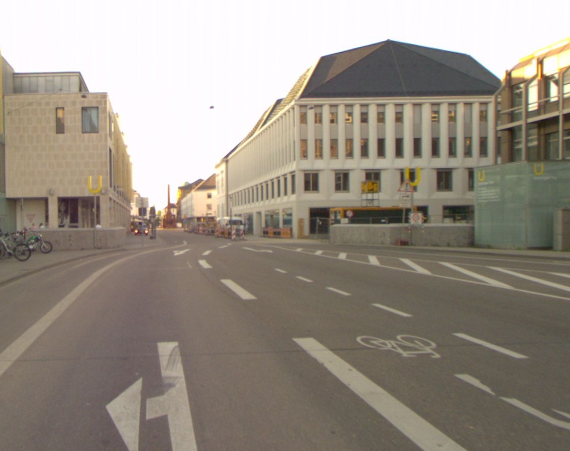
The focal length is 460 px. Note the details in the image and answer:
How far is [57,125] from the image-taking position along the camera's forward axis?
3983 cm

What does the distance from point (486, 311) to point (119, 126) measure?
44691 millimetres

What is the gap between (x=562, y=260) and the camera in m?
19.8

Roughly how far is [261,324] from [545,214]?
2174 cm

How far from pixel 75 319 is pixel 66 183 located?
37.3 metres

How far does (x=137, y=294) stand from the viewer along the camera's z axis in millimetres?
9668

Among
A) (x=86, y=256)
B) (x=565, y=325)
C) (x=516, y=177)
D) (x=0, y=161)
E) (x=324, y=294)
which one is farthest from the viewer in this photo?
(x=0, y=161)

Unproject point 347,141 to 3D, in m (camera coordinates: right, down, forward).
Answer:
(5.08, -8.00, 48.05)

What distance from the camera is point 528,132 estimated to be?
3766 centimetres

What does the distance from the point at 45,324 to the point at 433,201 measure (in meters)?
46.6

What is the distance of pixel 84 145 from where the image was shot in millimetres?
40472

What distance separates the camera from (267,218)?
5838 centimetres

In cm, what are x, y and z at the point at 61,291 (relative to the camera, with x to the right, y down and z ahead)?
(-534, 159, 1016)

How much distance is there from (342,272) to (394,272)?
4.27ft

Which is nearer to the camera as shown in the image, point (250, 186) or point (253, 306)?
point (253, 306)

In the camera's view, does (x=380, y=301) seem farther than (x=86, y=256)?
No

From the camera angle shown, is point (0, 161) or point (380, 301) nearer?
point (380, 301)

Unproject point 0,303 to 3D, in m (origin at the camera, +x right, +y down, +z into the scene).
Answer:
(-5.85, 1.65, 8.40)

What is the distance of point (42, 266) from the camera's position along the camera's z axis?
15.1m

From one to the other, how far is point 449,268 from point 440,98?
37.8 meters

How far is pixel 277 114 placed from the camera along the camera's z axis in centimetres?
5266

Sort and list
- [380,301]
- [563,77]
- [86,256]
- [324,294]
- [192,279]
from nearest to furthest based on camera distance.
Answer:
[380,301], [324,294], [192,279], [86,256], [563,77]

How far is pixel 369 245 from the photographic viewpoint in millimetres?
27767
